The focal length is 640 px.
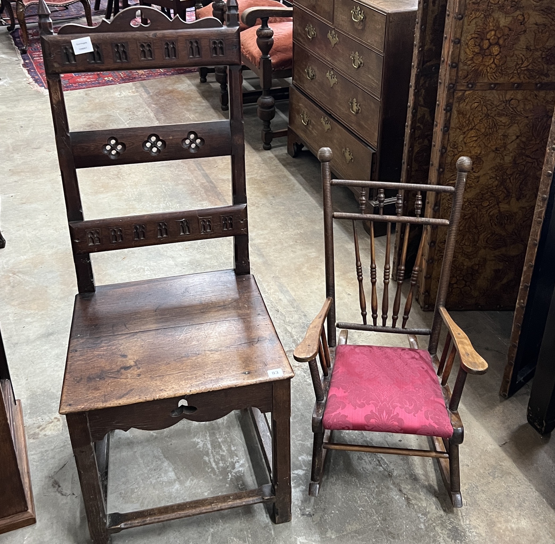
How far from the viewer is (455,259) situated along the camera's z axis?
111 inches

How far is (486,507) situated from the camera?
204 centimetres

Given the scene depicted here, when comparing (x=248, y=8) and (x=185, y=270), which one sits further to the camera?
(x=248, y=8)

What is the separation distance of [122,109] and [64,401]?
4.02m

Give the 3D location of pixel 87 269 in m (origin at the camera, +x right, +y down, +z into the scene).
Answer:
(-0.60, -0.01, 2.03)

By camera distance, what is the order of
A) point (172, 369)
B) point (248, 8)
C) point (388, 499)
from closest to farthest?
point (172, 369) < point (388, 499) < point (248, 8)

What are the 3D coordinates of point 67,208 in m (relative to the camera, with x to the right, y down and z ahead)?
(-0.63, -0.19, 1.93)

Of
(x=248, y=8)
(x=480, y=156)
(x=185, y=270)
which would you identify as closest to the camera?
(x=480, y=156)

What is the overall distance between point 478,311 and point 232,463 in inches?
55.3

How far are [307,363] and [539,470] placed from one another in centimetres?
93

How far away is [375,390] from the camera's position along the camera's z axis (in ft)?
6.37

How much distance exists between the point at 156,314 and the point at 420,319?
1.37 m

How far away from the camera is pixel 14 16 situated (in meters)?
7.27

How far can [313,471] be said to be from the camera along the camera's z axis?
80.7 inches

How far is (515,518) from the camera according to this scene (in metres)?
2.00

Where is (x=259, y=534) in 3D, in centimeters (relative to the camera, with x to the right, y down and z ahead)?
(-6, 81, 196)

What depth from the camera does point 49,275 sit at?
3218mm

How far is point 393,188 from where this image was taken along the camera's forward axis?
207 centimetres

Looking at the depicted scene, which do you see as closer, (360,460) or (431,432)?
(431,432)

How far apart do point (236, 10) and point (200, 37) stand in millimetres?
132

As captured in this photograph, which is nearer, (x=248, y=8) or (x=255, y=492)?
(x=255, y=492)

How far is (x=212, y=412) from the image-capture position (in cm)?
173

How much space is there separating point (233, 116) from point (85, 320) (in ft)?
2.50
